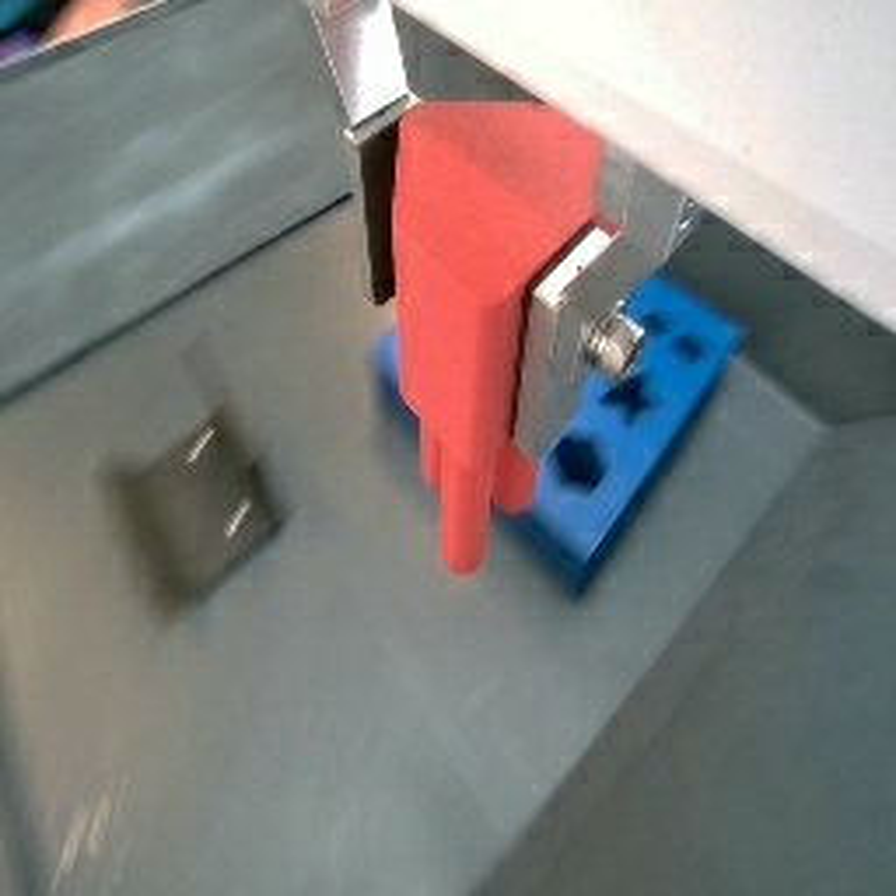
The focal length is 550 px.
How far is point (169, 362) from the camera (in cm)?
55.0
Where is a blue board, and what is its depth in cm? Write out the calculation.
Location: (617, 442)
Edges: (542, 557), (695, 302)
Size in the image = √((695 − 542)² + (557 − 302)²) = 297 px
True size ≈ 23.1 cm
Depth = focal length × true size ÷ size in the image = 550 × 23.1 ÷ 297 = 42.8 cm
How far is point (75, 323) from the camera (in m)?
0.555
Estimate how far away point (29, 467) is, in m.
0.496
